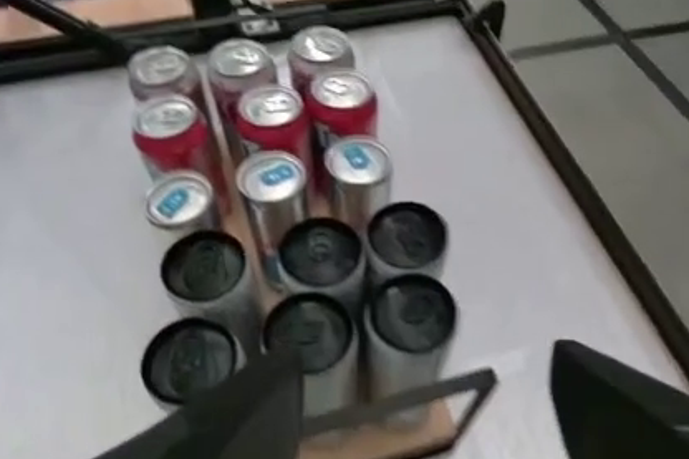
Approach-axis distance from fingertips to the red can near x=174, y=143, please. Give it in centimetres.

Around 36.5 centimetres.

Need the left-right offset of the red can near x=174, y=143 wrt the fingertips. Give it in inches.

Left: 7.0 inches.

